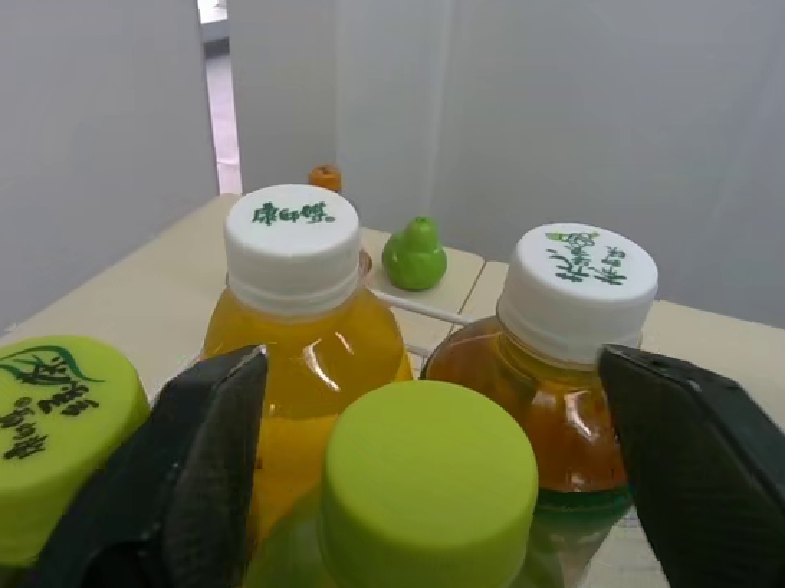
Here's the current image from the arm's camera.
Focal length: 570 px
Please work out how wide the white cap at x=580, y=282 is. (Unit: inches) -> 1.2
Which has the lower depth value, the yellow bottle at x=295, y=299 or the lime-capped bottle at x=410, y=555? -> lime-capped bottle
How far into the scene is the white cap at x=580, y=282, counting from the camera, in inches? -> 4.6
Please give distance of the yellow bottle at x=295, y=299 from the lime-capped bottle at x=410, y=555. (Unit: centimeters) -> 7.2
